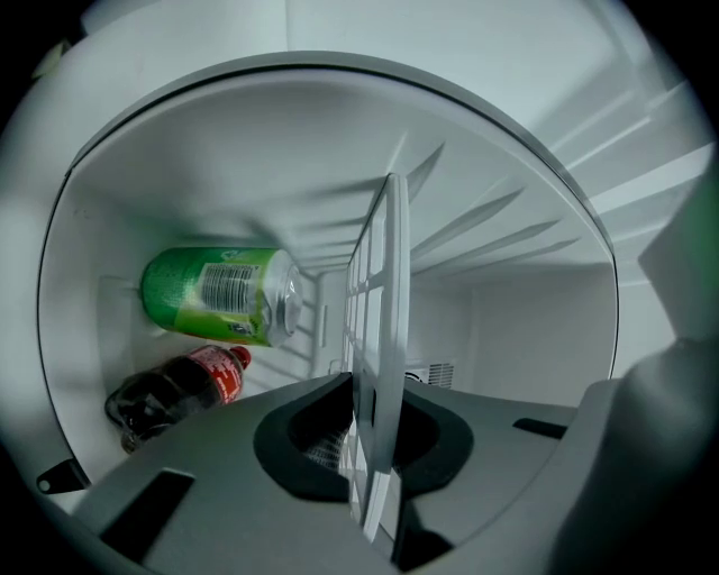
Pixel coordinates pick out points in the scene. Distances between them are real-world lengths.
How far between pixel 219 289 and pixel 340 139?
3.37 inches

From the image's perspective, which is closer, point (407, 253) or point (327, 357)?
point (407, 253)

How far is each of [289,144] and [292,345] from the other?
0.705 ft

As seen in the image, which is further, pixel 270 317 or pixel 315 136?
pixel 270 317

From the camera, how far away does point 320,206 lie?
76 millimetres

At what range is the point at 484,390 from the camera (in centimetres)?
21.6

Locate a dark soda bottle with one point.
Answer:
[170, 393]

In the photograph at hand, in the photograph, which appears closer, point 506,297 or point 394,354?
point 394,354

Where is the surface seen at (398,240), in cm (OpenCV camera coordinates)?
(1.5, -1.9, 6.4)

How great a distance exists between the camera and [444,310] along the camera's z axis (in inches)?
9.69

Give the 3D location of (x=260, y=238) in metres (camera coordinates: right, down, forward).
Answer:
(-0.070, -0.036, 0.108)

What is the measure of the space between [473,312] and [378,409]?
26.6 centimetres

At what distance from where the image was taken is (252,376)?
0.192 metres

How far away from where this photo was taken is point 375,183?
0.075m

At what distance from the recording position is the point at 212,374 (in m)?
0.093

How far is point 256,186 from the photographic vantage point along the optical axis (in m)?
0.058

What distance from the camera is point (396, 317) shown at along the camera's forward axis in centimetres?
6.3

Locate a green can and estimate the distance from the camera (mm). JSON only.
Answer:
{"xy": [219, 293], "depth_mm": 72}

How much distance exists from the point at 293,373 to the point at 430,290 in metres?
0.229
